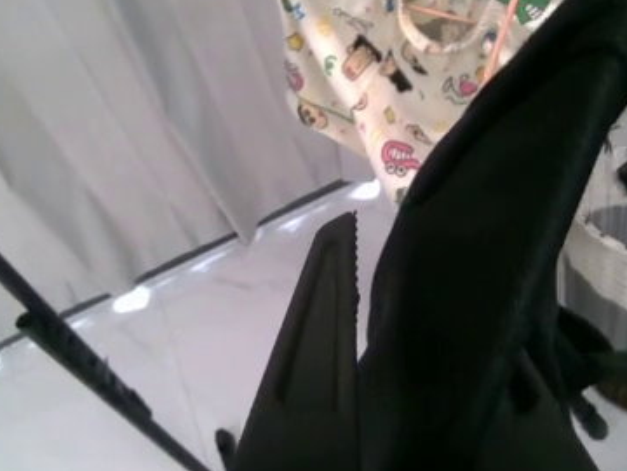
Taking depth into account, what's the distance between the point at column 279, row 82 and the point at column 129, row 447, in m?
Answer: approx 0.996 m
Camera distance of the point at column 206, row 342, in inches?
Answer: 59.7 in.
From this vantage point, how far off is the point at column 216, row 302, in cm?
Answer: I'd estimate 160.0 cm.
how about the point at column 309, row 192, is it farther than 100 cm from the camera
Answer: Yes.
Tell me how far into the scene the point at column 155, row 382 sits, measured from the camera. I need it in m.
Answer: Around 1.469 m.
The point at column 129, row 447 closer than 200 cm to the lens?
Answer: Yes.
